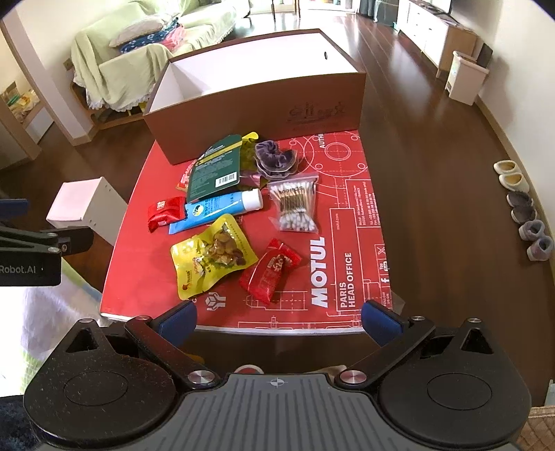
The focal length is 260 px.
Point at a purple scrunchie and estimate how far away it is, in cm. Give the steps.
Location: (274, 158)
Edge pixels: (255, 163), (297, 155)
Span in the image = √((297 − 255)² + (163 − 155)²) = 43 px
Physical span ≈ 6.0 cm
Depth = focal length × physical span ÷ span in the image = 260 × 6.0 ÷ 43 = 36.3 cm
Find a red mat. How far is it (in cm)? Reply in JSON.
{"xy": [347, 215], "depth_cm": 33.7}
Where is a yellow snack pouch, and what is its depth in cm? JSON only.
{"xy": [212, 255], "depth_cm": 31.1}
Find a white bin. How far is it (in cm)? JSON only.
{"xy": [467, 76], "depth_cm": 125.6}
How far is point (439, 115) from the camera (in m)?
1.402
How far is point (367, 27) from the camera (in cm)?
234.4
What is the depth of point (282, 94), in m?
0.333
